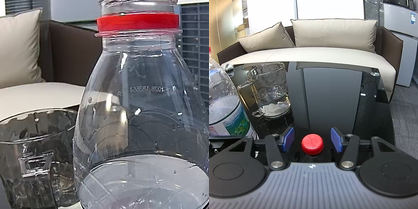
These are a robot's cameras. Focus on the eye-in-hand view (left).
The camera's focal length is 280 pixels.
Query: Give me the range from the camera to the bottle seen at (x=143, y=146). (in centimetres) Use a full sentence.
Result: The bottle seen at (x=143, y=146) has a depth from the camera of 9.7 cm.
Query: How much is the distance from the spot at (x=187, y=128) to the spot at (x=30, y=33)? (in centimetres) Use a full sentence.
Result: The spot at (x=30, y=33) lies at a distance from the spot at (x=187, y=128) of about 131.5 cm.
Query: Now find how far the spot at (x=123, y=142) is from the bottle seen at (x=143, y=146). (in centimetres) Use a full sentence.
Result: The direct distance between the bottle seen at (x=143, y=146) and the spot at (x=123, y=142) works out to 0.7 cm.
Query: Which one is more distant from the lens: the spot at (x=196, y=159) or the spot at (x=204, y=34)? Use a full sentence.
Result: Looking at the spot at (x=196, y=159) and the spot at (x=204, y=34), the one further back is the spot at (x=204, y=34).
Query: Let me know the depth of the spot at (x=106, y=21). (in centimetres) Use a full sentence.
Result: The distance between the lens and the spot at (x=106, y=21) is 10.0 cm.
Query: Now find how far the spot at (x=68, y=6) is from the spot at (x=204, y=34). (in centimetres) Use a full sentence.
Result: The spot at (x=204, y=34) and the spot at (x=68, y=6) are 78.6 cm apart.
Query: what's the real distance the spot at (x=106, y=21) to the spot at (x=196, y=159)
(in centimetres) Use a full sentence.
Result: The straight-line distance between the spot at (x=106, y=21) and the spot at (x=196, y=159) is 6.1 cm.
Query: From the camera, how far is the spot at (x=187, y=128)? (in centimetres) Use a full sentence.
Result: Relative to the camera, the spot at (x=187, y=128) sits at a depth of 9.8 cm.
